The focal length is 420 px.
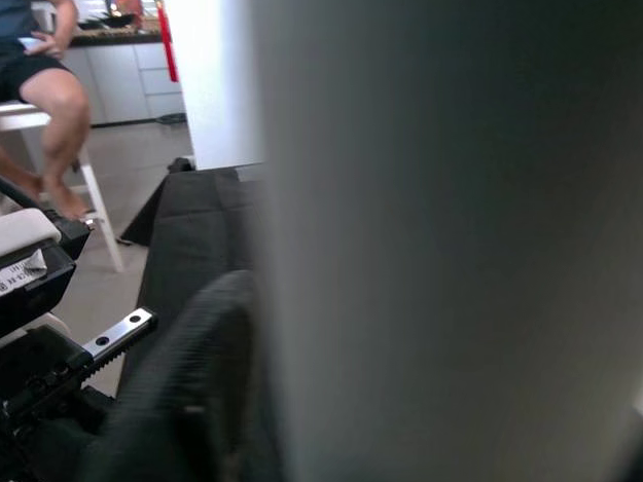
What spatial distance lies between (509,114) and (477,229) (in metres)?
0.01

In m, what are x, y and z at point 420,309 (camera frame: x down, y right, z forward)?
(0.009, 0.012, 0.052)

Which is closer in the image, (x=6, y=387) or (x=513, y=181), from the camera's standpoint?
(x=513, y=181)

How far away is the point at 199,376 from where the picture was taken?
0.07 meters

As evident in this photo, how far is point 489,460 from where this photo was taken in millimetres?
64

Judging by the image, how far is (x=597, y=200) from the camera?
1.70 inches

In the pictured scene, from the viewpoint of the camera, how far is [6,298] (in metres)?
0.14

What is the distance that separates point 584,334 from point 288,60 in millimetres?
46

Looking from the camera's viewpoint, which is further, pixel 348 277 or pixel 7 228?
pixel 7 228

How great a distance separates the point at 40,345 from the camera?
173 millimetres

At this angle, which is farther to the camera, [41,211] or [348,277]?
[41,211]

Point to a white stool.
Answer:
(27, 120)

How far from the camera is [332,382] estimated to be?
0.195 feet

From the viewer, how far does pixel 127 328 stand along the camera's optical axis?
203mm

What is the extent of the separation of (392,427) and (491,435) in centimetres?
1.4

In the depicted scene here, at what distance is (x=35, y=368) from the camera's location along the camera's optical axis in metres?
0.17

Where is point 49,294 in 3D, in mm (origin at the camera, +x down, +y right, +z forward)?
(21, -106, 162)

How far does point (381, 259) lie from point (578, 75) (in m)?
0.03
